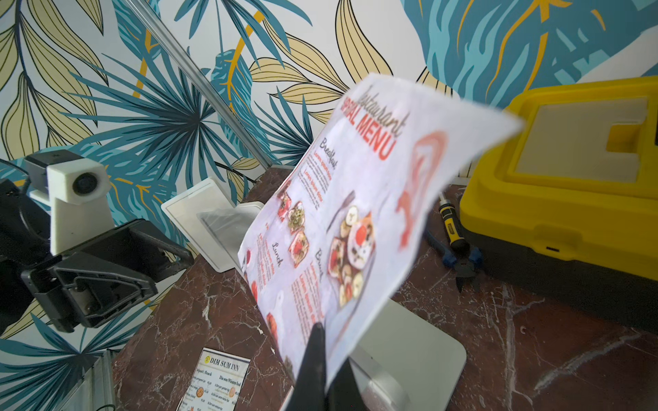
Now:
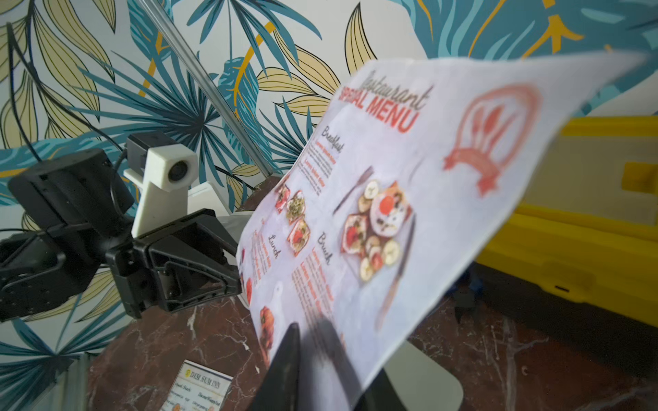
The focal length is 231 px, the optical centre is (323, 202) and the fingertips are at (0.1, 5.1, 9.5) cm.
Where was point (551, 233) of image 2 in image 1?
[541, 198]
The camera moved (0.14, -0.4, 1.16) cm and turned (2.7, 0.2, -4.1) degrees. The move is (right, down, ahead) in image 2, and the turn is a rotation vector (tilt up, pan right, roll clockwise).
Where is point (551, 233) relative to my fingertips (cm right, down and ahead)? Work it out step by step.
Match in image 1: (541, 198)
Lens distortion: small
Corrected for the turn = (541, 198) rotated by (-2.7, -0.2, 4.1) degrees = (539, 224)
Shift in x = 539 − 551 = -12 px
Pixels from centre = 539 − 323 = 216 px
Depth = (focal length × move right − pixels from centre × move ahead) ÷ shift = (231 × 0.14 − 216 × 1.16) ÷ (-12) = (32.34 − 250.56) ÷ (-12) = -218.22 ÷ (-12) = 18.2 cm
Right of the camera = (x − centre x) × depth ÷ focal length = (551 − 323) × 18.2 ÷ 231 = 18.0 cm
Down from the camera = (y − centre y) × depth ÷ focal length = (233 − 202) × 18.2 ÷ 231 = 2.4 cm
Offset = (right, down, depth) − fingertips = (18.0, 2.4, 18.2) − (0.1, 5.1, 9.5) = (17.9, -2.7, 8.7) cm
Would the fingertips close on that exact spot? no
